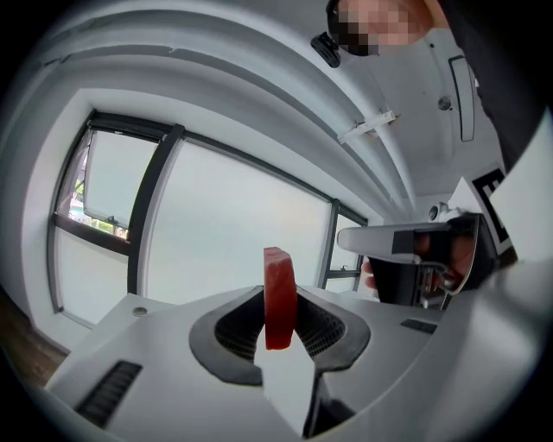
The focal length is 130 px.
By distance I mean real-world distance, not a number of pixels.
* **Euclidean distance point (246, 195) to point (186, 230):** 20.4 inches
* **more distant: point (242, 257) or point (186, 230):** point (242, 257)
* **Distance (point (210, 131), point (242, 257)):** 37.4 inches
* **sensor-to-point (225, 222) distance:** 36.6 inches
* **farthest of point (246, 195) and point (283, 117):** point (246, 195)
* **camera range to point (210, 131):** 28.4 inches
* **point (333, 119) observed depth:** 26.1 inches
